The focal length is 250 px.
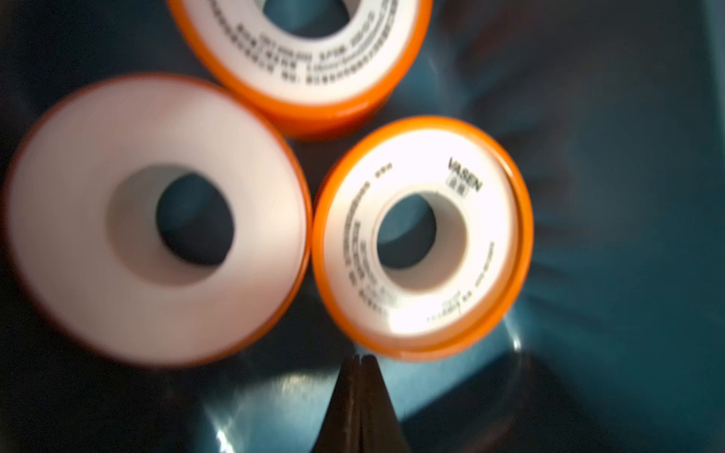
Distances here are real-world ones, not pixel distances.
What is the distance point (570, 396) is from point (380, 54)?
0.459ft

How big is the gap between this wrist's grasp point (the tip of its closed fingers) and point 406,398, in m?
0.033

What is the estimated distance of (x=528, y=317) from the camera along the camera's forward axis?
112mm

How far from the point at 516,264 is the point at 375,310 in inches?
1.94

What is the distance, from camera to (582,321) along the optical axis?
89 millimetres

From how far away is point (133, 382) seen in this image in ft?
0.276

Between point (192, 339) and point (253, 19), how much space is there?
0.081 meters

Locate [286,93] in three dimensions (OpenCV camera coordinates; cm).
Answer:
(-2.0, -3.3, 6.8)

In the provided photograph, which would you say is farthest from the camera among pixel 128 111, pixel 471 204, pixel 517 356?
pixel 517 356

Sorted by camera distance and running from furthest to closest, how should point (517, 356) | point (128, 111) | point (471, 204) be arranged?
point (517, 356) > point (471, 204) > point (128, 111)

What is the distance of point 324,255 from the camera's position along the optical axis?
0.240ft

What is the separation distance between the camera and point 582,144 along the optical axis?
0.067 m

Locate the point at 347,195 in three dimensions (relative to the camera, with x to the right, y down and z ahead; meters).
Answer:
(-0.003, -0.008, 0.073)

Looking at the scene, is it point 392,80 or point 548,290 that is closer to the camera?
point 392,80

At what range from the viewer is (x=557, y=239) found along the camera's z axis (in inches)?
3.37

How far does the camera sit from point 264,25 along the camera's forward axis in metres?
0.067

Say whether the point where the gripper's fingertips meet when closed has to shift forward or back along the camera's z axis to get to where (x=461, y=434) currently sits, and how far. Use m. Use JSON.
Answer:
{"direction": "forward", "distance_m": 0.021}

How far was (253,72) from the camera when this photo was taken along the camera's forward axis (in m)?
0.067

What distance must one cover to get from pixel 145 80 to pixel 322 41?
0.145 feet

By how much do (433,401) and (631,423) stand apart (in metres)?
0.065

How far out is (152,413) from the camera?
8.5 centimetres

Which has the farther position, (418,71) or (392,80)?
(418,71)

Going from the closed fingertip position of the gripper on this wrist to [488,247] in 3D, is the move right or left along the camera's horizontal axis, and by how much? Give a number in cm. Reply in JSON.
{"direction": "right", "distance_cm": 4.3}

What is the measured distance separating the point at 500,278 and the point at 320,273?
0.199 ft

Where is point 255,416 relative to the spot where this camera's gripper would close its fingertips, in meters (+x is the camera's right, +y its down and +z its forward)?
(-0.041, 0.020, 0.005)

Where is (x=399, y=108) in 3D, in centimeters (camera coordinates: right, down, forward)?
(1.5, -4.1, 9.7)

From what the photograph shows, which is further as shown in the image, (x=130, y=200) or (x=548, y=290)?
(x=548, y=290)
